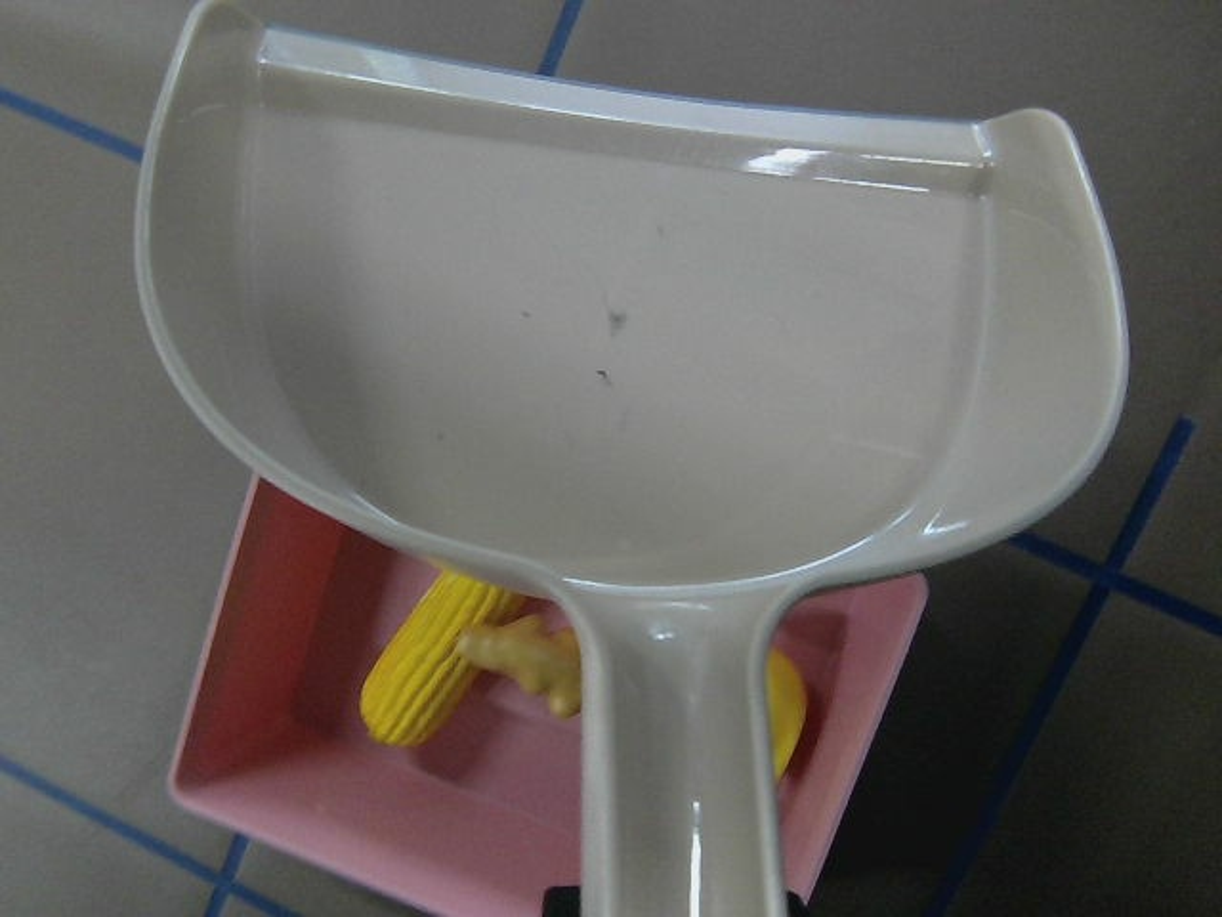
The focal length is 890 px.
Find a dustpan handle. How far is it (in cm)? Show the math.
Pixel: (680, 839)
Opposite edges: (583, 759), (768, 752)
Span in the image = √((768 − 583)² + (759 − 752)²) = 185 px
Actual span ≈ 3.0 cm
Distance from the camera = focal length × actual span ÷ span in the image = 890 × 3.0 ÷ 185 = 14.4 cm
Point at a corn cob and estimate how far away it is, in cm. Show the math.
Pixel: (417, 679)
Opposite edges: (395, 632), (470, 682)
Span in the image = √((470 − 395)² + (682 − 632)²) = 90 px
Actual span ≈ 5.1 cm
Distance from the camera = focal length × actual span ÷ span in the image = 890 × 5.1 ÷ 90 = 50.4 cm
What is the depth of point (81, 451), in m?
0.561
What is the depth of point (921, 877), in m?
0.502
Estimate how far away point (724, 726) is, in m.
0.147
